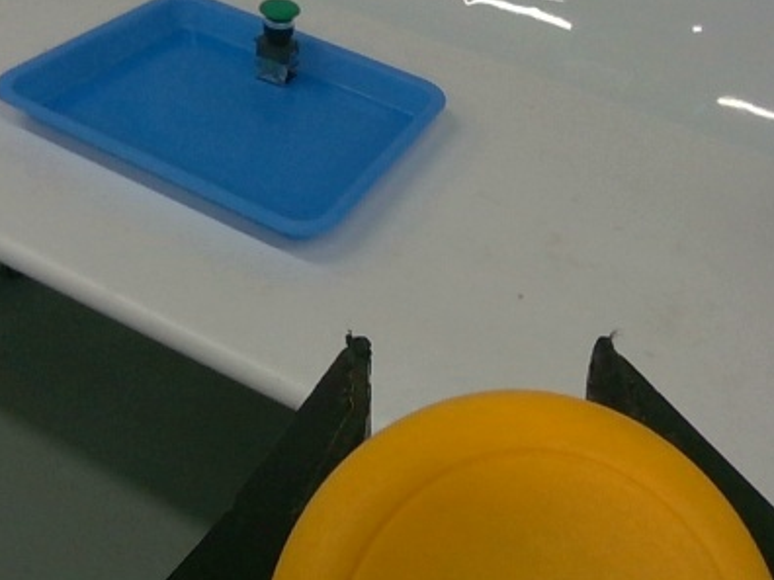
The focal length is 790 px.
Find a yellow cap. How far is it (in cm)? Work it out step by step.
Position in the image: (501, 518)
Edges: (301, 519), (737, 519)
Size in pixels = 737 - 301 = 436 px
Real size ≈ 3.7 cm
Depth = focal length * real size / size in pixels = 790 * 3.7 / 436 = 6.7 cm
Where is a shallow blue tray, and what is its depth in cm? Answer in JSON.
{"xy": [159, 88], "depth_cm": 71.5}
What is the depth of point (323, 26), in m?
0.866
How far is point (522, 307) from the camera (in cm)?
57.4
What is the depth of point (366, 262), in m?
0.582
